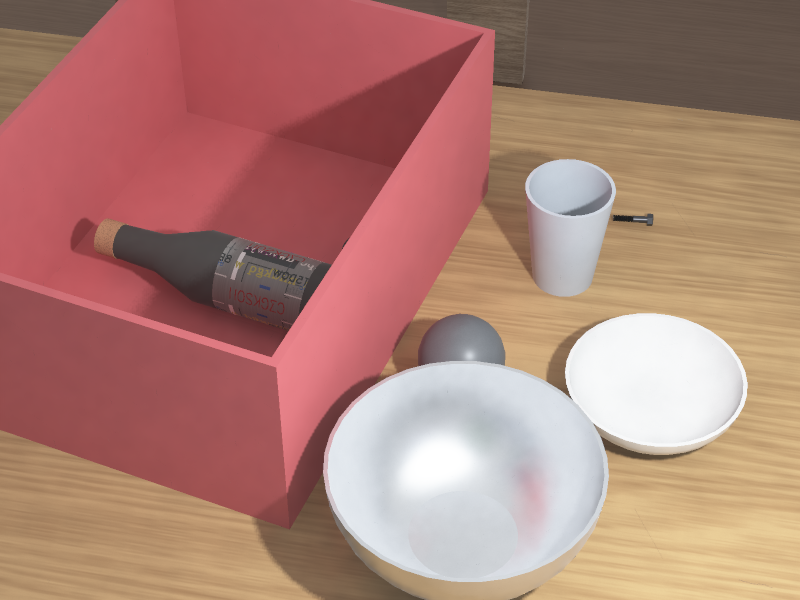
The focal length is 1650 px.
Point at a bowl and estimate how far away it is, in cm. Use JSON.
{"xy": [465, 480], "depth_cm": 120.4}
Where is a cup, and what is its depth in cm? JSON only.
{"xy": [563, 236], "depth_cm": 129.1}
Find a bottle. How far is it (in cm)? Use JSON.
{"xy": [220, 270], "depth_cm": 129.1}
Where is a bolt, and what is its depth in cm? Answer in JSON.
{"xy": [635, 219], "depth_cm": 140.5}
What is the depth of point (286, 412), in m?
1.104
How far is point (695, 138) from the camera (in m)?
1.492
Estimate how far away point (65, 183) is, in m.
1.342
